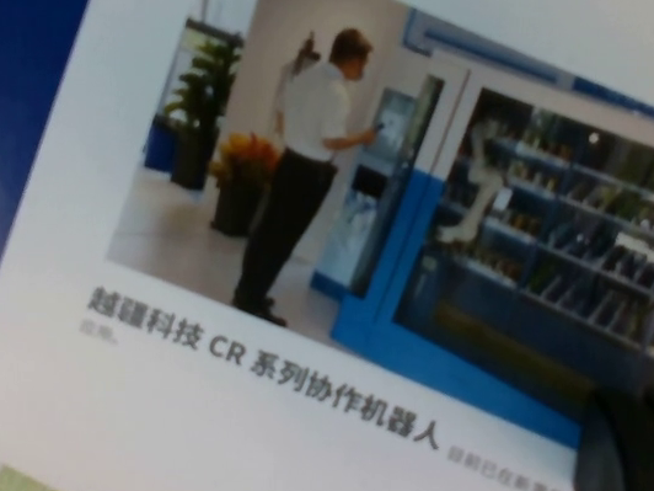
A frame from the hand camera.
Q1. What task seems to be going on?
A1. The camera seems to be viewing a printed page or poster up close, but no clear manipulation is visible.

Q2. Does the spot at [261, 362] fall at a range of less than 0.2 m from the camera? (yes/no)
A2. yes

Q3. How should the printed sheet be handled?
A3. Gently, without creasing or scratching it.

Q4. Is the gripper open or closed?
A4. Can't tell from this view.

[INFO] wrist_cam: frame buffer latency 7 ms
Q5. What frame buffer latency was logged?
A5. The logged frame buffer latency was 7 ms.

